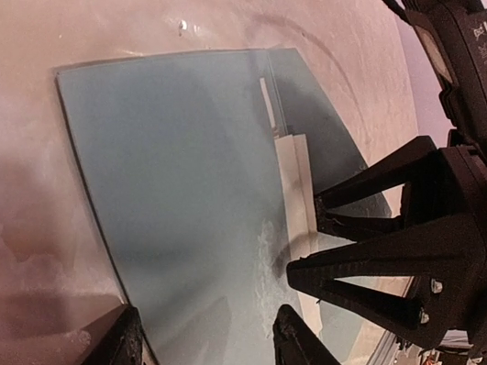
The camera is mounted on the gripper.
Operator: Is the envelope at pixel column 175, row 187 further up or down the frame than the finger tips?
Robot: up
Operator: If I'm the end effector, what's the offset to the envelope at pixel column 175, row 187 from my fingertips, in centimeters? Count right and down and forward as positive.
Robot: (-1.1, -2.9, +3.4)
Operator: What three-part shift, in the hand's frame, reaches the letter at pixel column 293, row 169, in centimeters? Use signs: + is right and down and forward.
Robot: (+4.5, -1.1, +8.3)
